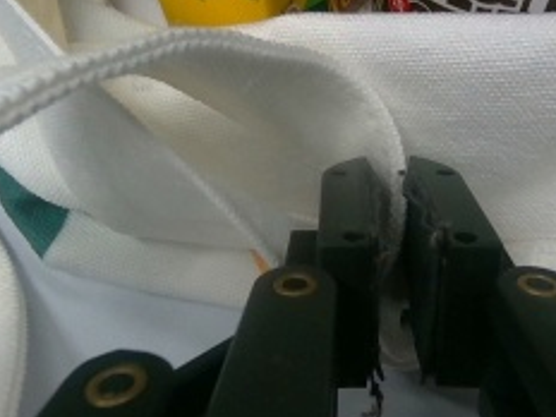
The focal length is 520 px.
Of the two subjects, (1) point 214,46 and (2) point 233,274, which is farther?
(2) point 233,274

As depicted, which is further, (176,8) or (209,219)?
(176,8)

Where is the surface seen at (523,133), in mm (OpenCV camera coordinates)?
(48, -15, 96)

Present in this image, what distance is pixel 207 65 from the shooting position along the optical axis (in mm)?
71

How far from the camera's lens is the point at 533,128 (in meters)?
0.095

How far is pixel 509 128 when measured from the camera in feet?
0.317

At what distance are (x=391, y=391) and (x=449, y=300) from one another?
0.043 metres

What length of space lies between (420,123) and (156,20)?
4.25 inches

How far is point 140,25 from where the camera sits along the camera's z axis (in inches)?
5.32

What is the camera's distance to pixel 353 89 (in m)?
0.087

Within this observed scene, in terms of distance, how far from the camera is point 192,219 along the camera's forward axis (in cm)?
11.6

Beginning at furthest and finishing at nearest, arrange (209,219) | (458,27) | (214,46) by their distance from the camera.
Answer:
(209,219) → (458,27) → (214,46)

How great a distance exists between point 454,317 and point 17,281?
10.1cm

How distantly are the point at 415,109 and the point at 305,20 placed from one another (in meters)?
0.029

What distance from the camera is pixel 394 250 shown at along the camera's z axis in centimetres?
9.3

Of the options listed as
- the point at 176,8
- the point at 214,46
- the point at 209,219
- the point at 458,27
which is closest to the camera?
the point at 214,46

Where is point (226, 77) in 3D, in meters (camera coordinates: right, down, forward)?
(-0.007, -0.019, 0.075)

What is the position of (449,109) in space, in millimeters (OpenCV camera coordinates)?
(33, -19, 96)

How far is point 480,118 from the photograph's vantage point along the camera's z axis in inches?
3.78

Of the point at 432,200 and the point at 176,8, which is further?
the point at 176,8

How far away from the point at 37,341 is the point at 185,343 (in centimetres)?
3.3

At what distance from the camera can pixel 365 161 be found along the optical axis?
91 mm

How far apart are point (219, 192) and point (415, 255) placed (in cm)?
4.2
